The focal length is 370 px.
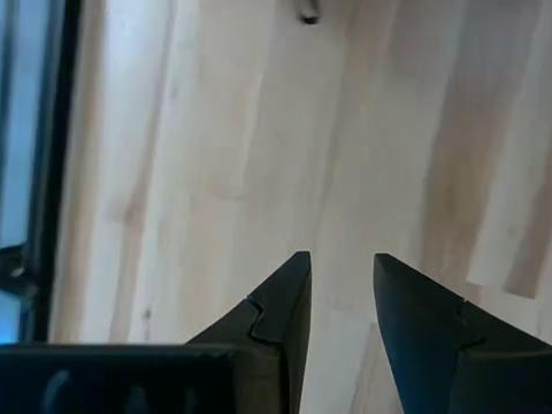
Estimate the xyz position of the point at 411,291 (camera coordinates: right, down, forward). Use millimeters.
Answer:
(29, 18, 77)

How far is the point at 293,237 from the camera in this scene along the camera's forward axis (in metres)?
0.290

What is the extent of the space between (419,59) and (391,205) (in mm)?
103

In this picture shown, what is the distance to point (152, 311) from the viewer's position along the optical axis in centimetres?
34.0

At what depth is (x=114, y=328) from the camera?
1.169 ft

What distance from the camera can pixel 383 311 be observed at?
0.092m

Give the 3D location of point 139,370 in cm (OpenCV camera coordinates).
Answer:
(-1.3, 1.5, 3.6)

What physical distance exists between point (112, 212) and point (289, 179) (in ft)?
0.565

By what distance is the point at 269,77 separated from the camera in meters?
0.291

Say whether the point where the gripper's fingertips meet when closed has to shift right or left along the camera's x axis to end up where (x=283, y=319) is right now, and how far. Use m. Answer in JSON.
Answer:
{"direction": "left", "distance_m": 0.018}

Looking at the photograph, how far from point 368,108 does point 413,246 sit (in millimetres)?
104

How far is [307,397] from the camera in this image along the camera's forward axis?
11.48 inches

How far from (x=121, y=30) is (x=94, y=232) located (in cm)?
18.3

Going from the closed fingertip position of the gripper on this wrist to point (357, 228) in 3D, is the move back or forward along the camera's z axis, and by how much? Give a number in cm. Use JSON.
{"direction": "forward", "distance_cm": 16.3}

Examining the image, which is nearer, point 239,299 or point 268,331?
point 268,331

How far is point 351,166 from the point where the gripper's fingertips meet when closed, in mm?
174

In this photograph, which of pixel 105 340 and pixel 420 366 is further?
pixel 105 340

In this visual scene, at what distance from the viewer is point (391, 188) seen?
0.857ft

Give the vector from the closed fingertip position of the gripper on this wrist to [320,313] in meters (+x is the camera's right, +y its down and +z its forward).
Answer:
(0.015, 0.062, 0.177)

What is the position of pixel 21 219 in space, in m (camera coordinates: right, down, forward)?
(-0.251, 0.012, 0.388)

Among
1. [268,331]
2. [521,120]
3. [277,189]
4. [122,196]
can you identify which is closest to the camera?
[268,331]

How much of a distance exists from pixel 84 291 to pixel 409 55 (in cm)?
35.0

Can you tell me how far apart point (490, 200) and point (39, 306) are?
40.6 centimetres

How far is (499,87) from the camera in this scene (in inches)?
9.16

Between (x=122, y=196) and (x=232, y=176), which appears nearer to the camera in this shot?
(x=232, y=176)

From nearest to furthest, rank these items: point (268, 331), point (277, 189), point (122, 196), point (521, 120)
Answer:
point (268, 331)
point (521, 120)
point (277, 189)
point (122, 196)

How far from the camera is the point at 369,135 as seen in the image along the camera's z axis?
26.5 centimetres
